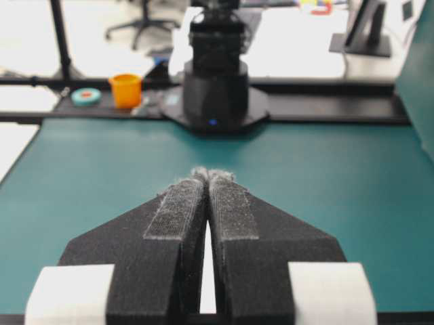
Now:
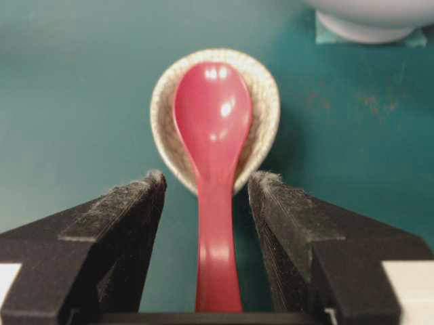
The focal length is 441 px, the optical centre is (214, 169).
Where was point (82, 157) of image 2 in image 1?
out of view
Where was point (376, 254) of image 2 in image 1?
on the gripper
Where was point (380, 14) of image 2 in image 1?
out of view
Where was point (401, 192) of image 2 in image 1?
out of view
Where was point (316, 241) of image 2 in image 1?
on the gripper
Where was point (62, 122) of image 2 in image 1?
out of view
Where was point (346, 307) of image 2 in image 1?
on the gripper
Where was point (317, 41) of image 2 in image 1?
out of view
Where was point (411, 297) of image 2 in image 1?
on the gripper
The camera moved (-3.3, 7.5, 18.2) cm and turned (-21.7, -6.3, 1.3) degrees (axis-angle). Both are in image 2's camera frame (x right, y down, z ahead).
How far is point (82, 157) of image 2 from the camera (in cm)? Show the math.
In image 1: out of view, so can't triangulate
Depth ≈ 23.1 cm
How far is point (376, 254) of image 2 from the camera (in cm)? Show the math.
In image 1: it moves with the camera, so can't triangulate
Depth ≈ 8.0 cm
